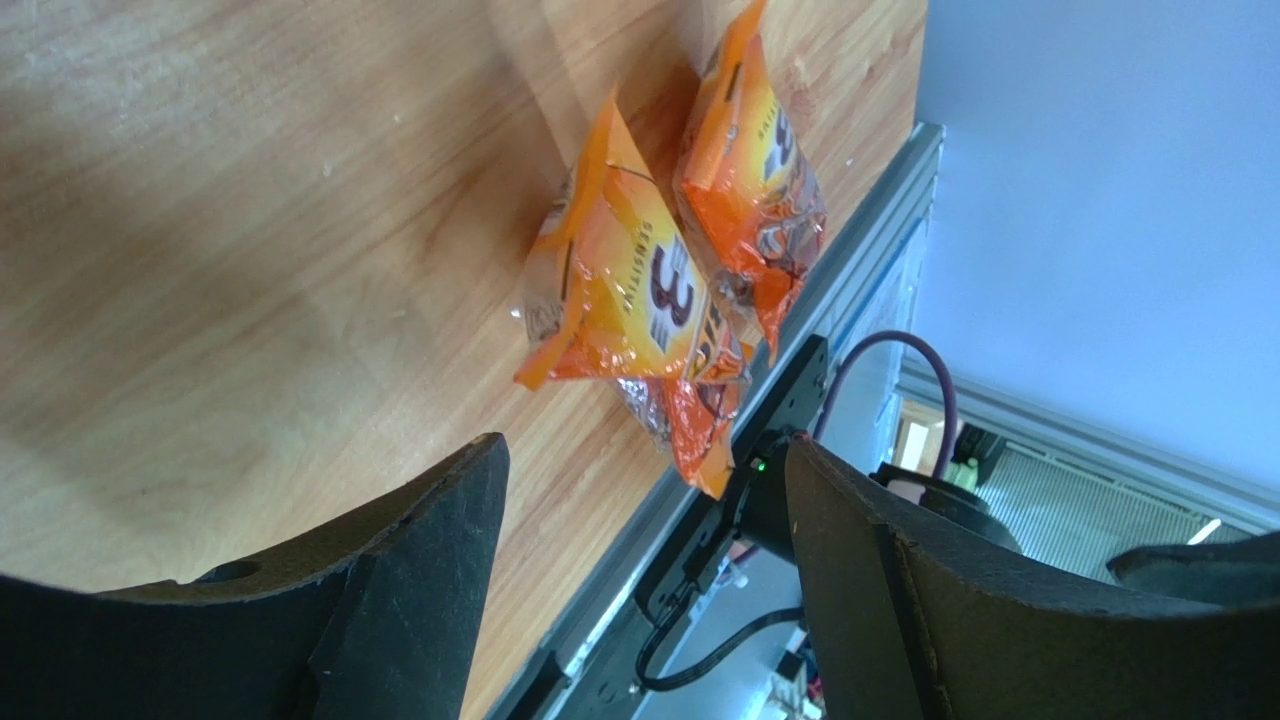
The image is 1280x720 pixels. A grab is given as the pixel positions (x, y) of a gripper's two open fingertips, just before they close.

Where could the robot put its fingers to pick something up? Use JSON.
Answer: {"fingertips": [[563, 418], [689, 226]]}

